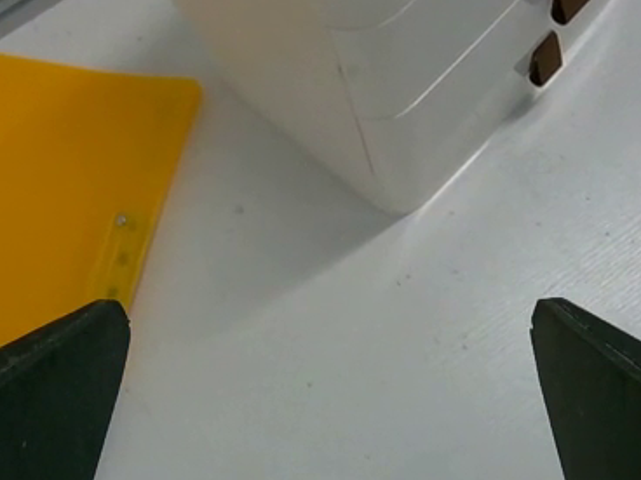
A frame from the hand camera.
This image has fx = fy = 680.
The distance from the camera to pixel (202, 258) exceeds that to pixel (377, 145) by 5.1 inches.
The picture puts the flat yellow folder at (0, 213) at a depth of 19.9 inches.
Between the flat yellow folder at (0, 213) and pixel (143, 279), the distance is 4.9 inches.
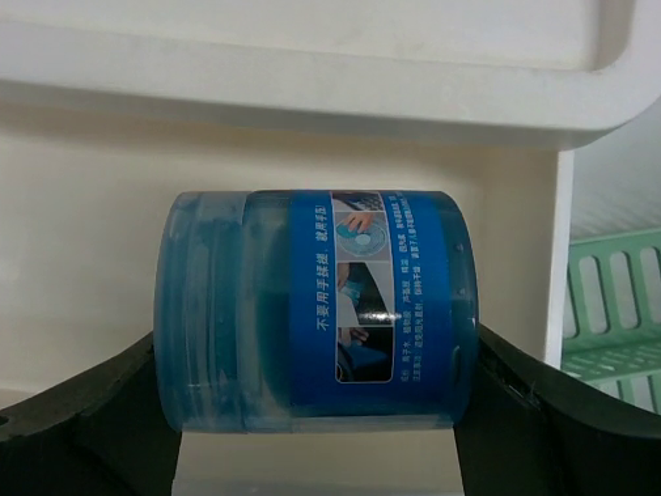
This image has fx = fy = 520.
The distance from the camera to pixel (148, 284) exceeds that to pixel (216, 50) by 3.3 inches.
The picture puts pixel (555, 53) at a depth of 5.6 inches.
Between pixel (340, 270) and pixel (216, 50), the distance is 2.7 inches.
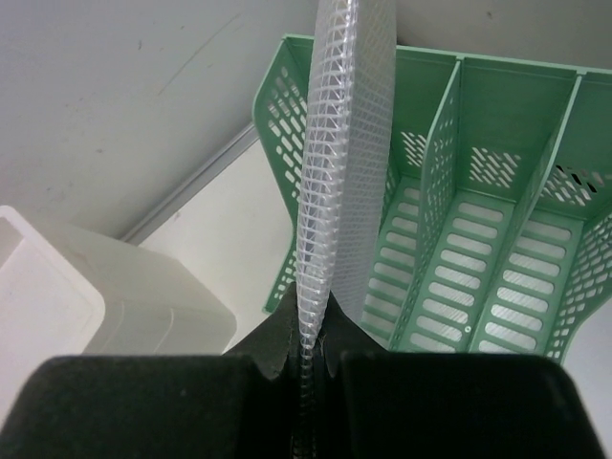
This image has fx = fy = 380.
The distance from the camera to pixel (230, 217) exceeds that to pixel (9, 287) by 8.7 inches.
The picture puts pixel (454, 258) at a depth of 19.5 inches.
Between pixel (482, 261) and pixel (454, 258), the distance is 1.3 inches.
